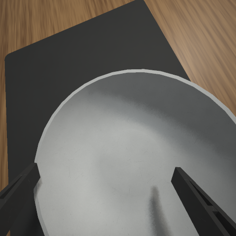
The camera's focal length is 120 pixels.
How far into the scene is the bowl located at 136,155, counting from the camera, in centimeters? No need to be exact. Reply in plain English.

The distance between the lens and the bowl located at 136,155 is 12 centimeters.

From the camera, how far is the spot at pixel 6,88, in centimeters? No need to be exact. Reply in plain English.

The camera is separated from the spot at pixel 6,88 by 16 centimeters.

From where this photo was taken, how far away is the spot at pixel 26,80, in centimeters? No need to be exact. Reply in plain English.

The camera is separated from the spot at pixel 26,80 by 16 centimeters.

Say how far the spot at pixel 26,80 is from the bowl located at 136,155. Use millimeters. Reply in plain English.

The estimated distance from the bowl located at 136,155 to the spot at pixel 26,80 is 181 millimeters.

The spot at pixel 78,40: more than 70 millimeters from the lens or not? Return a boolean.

True

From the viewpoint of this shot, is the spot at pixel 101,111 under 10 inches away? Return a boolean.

True

